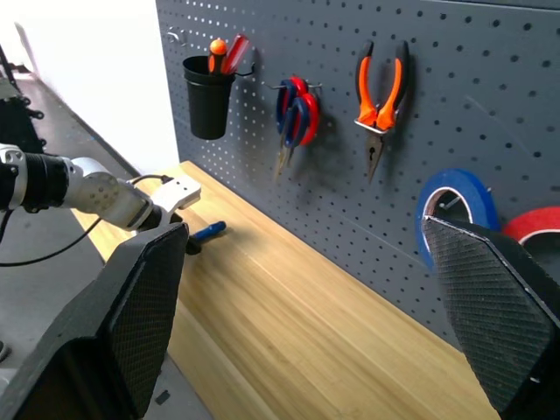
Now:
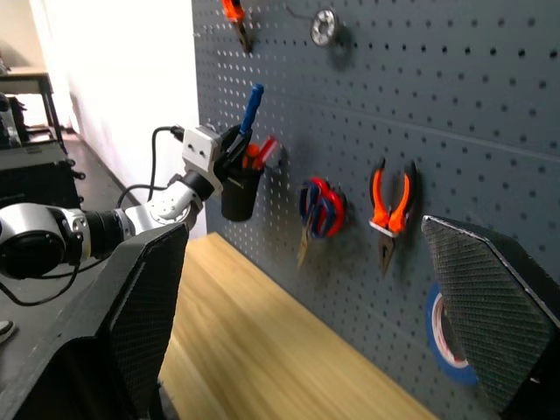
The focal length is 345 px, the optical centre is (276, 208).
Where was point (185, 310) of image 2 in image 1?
hidden
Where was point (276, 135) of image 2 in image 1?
[246, 34]
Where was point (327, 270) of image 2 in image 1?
[309, 187]
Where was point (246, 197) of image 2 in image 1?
[216, 108]
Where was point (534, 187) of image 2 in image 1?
[548, 55]
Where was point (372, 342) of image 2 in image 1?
[356, 258]
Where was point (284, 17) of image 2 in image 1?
out of view
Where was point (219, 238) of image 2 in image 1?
[192, 166]
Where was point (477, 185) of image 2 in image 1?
[479, 63]
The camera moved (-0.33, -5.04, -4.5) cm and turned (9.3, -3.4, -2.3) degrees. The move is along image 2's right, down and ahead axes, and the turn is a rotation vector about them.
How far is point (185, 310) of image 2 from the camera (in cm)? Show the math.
In image 1: hidden, so can't triangulate
Depth ~ 67.3 cm
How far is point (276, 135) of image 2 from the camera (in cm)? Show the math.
In image 1: (246, 34)
Lens distortion: small
Corrected for the turn = (246, 34) rotated by (-9.3, 3.4, 2.3) degrees = (273, 99)
Parallax in y = 99 - 135 = -36 px
Pixels from centre = 99 - 208 = -109 px
Depth = (focal length * move down - pixels from centre * move ahead) / parallax = (345 * (-5.04) - (-109) * (-4.5)) / (-36) = (-1738.8 - 490.5) / (-36) = -2229.3 / (-36) = 61.9 cm
